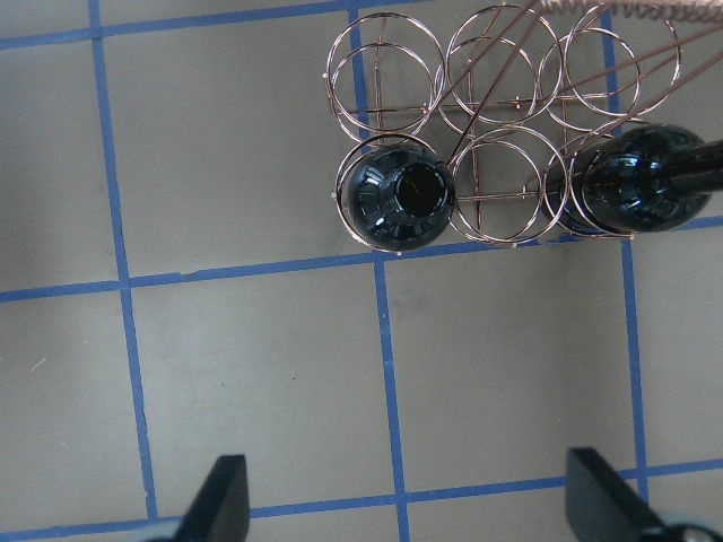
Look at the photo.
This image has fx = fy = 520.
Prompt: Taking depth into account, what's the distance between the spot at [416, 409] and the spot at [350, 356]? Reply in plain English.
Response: Estimated: 0.082 m.

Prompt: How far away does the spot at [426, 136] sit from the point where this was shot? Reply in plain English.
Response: It's roughly 0.494 m from the lens.

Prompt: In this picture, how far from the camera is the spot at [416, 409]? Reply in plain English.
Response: 0.507 m or so.

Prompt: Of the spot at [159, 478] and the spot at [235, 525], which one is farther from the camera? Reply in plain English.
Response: The farther one is the spot at [159, 478].

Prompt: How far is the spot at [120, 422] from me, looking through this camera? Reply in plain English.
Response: Somewhere near 0.507 m.

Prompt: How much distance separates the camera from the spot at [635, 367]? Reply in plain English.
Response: Roughly 0.505 m.

